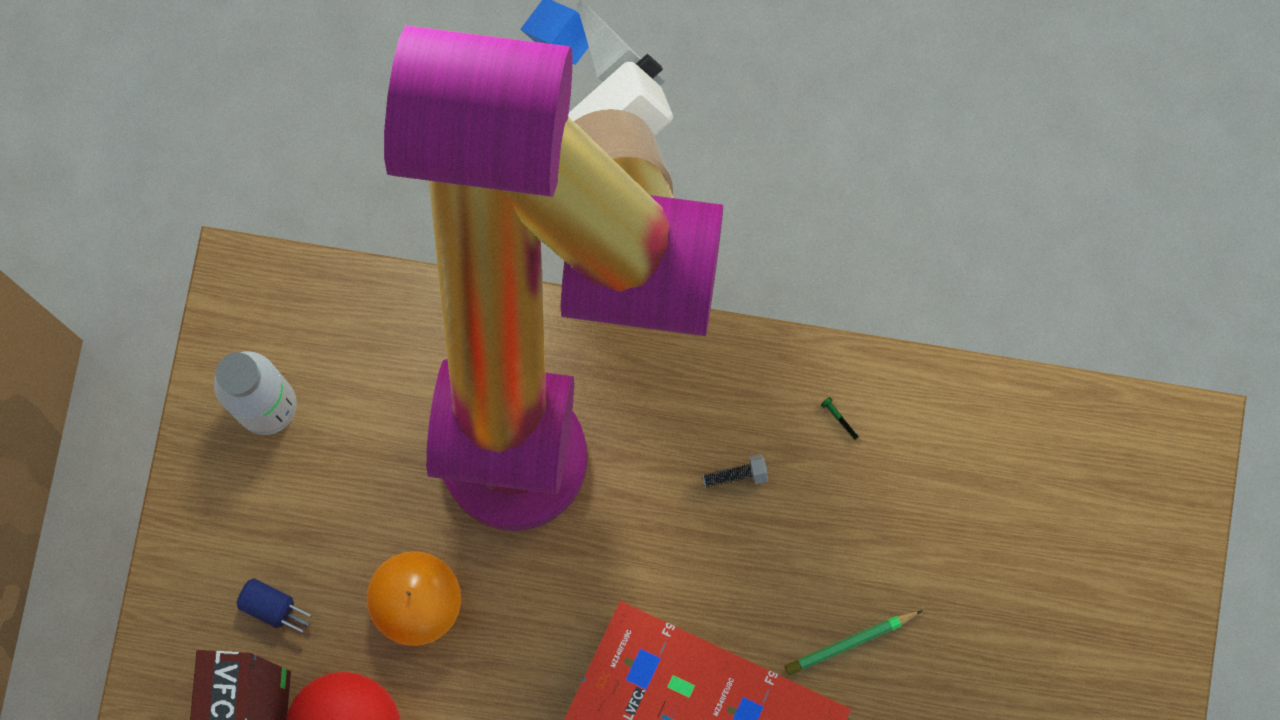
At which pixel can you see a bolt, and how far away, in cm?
[839, 417], 184.0 cm

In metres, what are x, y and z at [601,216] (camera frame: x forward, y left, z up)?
(1.411, 0.022, 0.083)

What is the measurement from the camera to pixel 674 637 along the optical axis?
1783 mm

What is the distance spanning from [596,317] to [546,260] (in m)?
1.09

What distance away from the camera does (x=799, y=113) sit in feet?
8.58

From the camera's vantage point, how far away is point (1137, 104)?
2.61 m

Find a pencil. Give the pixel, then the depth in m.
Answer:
(848, 643), 1.806 m

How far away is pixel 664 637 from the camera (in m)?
1.78

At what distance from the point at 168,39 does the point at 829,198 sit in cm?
73.2

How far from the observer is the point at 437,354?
1.86 m

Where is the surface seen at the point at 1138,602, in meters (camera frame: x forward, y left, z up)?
(1.816, -0.369, -0.180)

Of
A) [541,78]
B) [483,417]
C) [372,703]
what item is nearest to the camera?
[541,78]

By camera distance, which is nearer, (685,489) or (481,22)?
(685,489)

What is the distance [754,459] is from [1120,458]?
27.5 centimetres

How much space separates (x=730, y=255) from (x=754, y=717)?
0.89 m

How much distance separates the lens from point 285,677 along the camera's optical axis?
1.79 meters

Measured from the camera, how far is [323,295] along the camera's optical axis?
187.2 centimetres

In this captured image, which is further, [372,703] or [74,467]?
[74,467]

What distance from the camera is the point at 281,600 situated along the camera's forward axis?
180.2 centimetres
